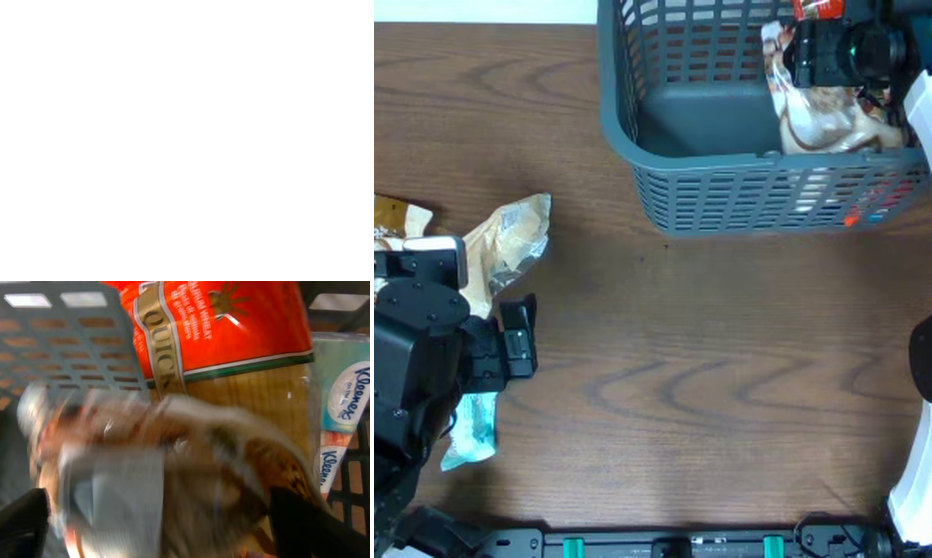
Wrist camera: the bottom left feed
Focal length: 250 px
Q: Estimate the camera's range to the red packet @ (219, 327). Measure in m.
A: 0.110 m
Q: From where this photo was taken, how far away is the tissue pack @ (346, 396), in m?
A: 0.144 m
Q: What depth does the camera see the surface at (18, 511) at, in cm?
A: 6.9 cm
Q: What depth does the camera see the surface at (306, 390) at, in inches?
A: 4.6 in
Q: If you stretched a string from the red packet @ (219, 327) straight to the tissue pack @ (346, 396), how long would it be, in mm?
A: 85 mm
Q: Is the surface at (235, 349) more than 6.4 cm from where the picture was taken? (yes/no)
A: Yes
